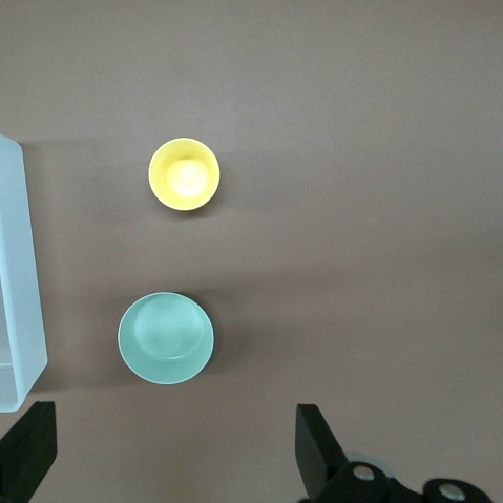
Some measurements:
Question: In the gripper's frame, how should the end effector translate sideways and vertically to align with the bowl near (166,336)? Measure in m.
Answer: 0.041 to the left, 0.081 down

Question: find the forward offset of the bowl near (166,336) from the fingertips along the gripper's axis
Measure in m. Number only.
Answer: 0.386

